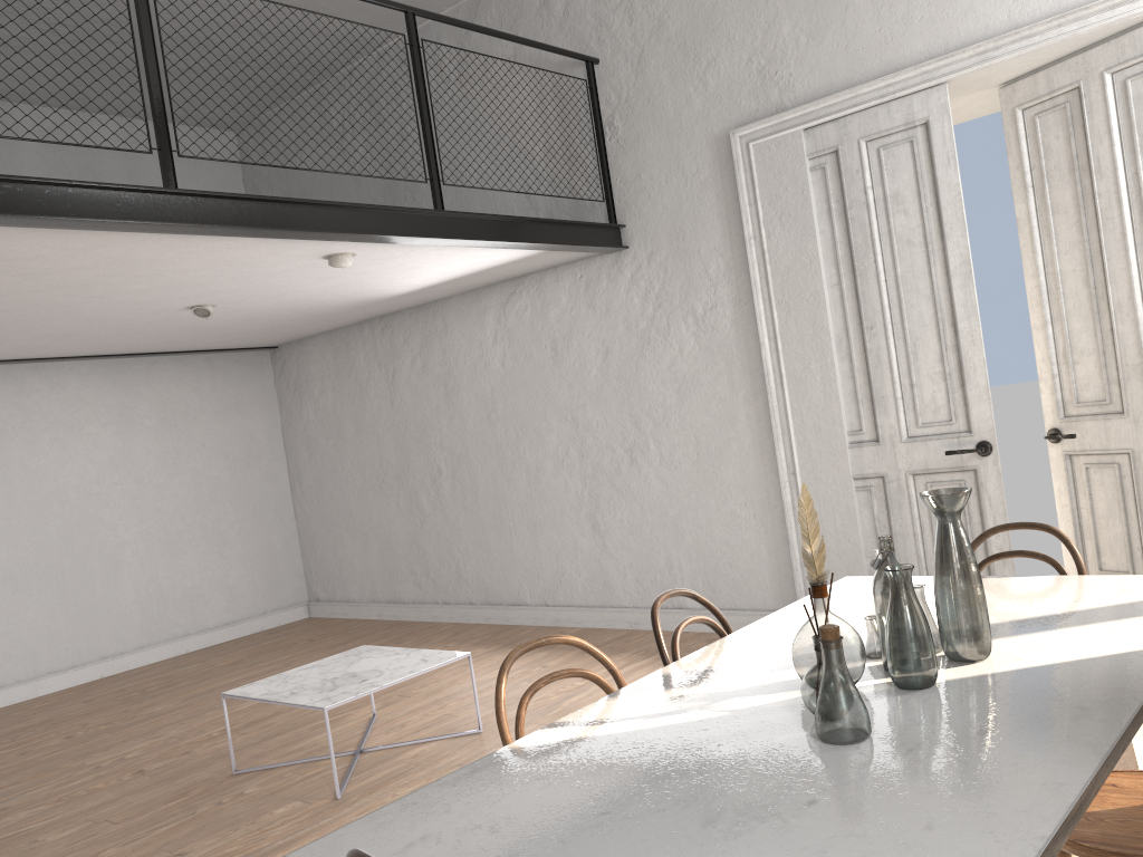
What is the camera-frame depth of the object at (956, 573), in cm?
223.6
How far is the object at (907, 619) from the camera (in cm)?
210.4
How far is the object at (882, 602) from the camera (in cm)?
223.6
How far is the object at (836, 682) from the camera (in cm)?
186.2
